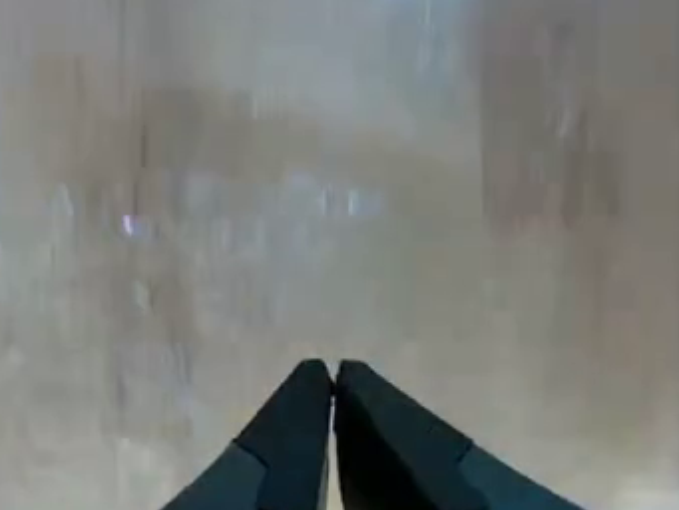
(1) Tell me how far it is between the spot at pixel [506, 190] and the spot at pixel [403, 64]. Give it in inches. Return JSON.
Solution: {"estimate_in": 1.7}
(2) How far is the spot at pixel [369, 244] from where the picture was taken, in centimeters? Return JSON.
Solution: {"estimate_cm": 16.7}
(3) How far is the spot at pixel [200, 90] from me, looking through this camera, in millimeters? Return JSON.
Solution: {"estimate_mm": 154}
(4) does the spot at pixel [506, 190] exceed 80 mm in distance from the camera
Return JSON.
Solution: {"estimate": true}
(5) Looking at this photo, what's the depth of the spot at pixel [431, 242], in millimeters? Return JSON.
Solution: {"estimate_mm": 171}
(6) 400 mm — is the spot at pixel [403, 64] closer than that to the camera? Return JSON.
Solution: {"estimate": true}
